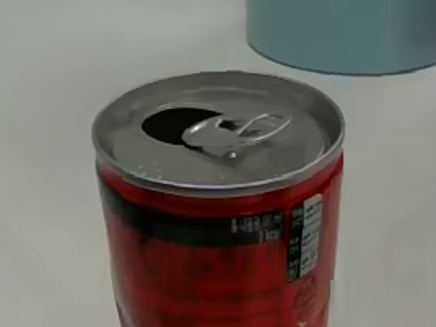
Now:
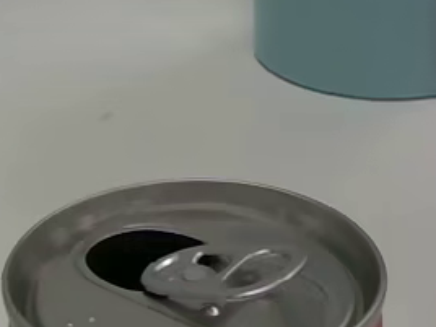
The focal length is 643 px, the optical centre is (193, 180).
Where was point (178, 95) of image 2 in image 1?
[178, 73]
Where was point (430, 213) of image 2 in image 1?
[391, 162]
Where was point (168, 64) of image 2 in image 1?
[170, 49]
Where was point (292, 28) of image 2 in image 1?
[278, 14]
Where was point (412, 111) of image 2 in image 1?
[384, 85]
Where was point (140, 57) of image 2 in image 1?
[146, 44]
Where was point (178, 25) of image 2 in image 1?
[180, 17]
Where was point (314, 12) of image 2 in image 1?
out of view
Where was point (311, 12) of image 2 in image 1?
out of view
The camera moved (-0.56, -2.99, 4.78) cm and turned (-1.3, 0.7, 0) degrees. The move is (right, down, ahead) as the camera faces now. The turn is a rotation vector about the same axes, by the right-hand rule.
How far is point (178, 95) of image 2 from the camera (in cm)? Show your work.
Match in image 1: (178, 73)
Lens distortion: small
Without the rotation = (178, 73) rotated by (1.3, -0.7, 0) degrees = (170, 58)
Shift in y = 58 - 95 = -37 px
Pixels from centre = 58 - 180 = -122 px
Depth = (focal length × move down - pixels from centre × move ahead) / shift = (643 × (-2.99) - (-122) × 4.78) / (-37) = (-1922.57 - (-583.16)) / (-37) = -1339.41 / (-37) = 36.2 cm
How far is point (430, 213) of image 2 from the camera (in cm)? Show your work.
Match in image 1: (391, 162)
Lens distortion: small
Without the rotation = (391, 162) rotated by (1.3, -0.7, 0) degrees = (383, 147)
Shift in y = 147 - 213 = -66 px
Pixels from centre = 147 - 180 = -33 px
Depth = (focal length × move down - pixels from centre × move ahead) / shift = (643 × (-2.99) - (-33) × 4.78) / (-66) = (-1922.57 - (-157.74)) / (-66) = -1764.83 / (-66) = 26.7 cm
